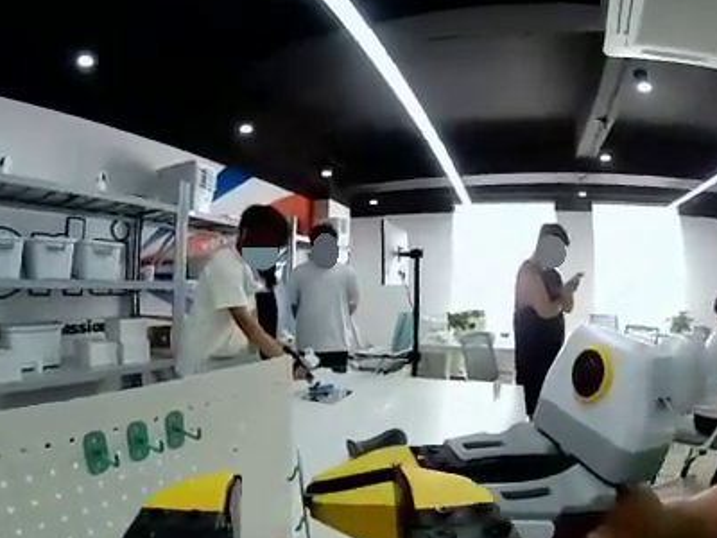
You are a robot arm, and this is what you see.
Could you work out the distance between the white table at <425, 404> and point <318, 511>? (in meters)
Looks like 1.52 metres.
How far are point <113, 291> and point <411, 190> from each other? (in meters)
About 4.88 metres, straight-line.
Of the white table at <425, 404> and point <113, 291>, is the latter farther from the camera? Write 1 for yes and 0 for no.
1
